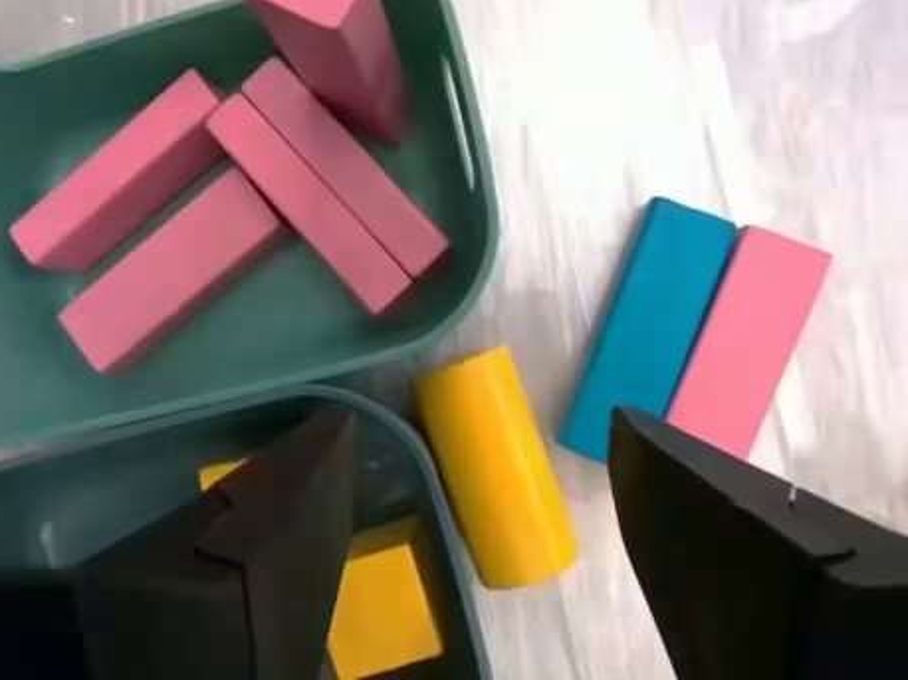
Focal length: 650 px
Q: Not the length, the width: how wide is the pink block at x=161, y=151? Report lengths in mm.
A: 23 millimetres
Q: Hey, how wide's the blue block at x=667, y=282? Report lengths in mm.
A: 25 millimetres
